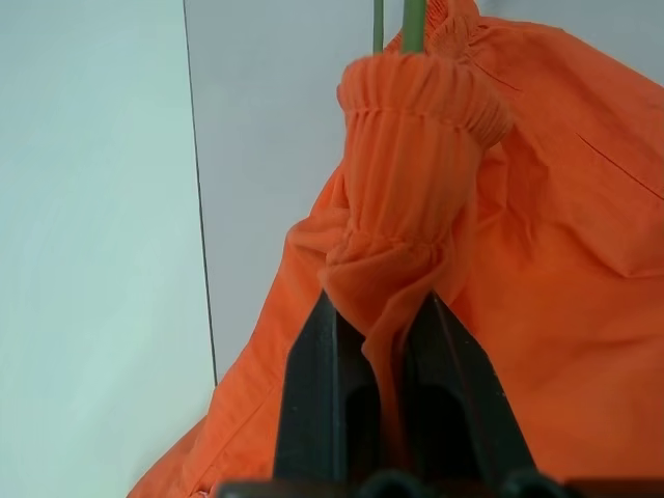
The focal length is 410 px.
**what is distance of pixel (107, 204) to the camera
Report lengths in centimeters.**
37 cm

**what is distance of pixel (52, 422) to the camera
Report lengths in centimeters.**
34 cm

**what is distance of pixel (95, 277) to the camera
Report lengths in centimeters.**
36 cm

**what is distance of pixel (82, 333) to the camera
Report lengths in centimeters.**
35 cm

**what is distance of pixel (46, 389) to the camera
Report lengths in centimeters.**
35 cm

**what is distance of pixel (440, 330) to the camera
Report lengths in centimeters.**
6 cm

